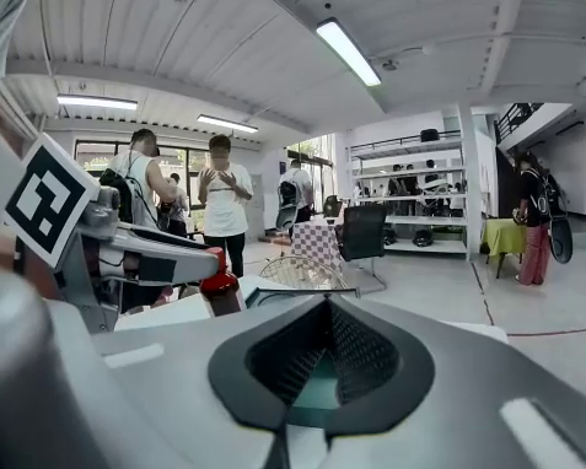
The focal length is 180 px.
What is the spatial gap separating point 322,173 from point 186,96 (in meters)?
4.680

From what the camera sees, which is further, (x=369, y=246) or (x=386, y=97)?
(x=386, y=97)

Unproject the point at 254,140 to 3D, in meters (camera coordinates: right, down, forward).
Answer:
(-1.186, -2.690, 5.038)

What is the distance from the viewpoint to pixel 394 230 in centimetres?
312.1

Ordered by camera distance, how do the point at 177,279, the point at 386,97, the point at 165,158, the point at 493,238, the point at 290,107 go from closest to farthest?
the point at 177,279 → the point at 493,238 → the point at 386,97 → the point at 290,107 → the point at 165,158

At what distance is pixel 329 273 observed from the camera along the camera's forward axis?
2.138 meters

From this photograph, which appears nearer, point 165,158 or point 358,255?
point 358,255

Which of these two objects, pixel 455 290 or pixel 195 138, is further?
pixel 195 138

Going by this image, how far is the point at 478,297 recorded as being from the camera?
1.311 meters

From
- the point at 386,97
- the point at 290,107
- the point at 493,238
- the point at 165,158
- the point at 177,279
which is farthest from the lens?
the point at 165,158

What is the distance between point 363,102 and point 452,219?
108.33 inches

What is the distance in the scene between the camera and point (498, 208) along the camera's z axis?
3.020 metres

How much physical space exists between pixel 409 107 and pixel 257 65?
2834 mm

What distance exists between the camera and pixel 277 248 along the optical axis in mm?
4354

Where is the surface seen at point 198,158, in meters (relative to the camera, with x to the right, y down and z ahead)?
(-2.535, -1.882, 4.494)

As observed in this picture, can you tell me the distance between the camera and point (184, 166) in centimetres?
427.6

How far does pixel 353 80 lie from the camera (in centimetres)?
214.6

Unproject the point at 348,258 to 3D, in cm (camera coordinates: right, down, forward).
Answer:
(58.3, 26.7, 193.9)

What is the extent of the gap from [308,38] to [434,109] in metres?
2.598

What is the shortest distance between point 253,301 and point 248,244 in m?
4.635

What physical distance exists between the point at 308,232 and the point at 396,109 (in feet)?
9.942

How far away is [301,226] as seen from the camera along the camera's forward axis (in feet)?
7.716

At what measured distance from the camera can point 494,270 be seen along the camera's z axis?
1.611 m
